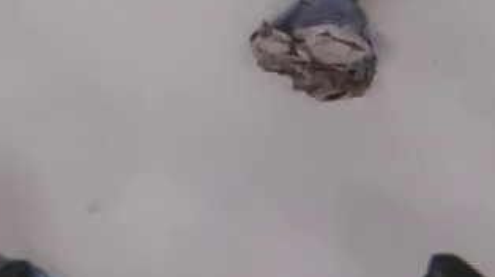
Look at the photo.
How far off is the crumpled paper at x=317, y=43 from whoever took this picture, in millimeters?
216 mm
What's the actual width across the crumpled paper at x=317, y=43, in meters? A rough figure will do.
0.03 m
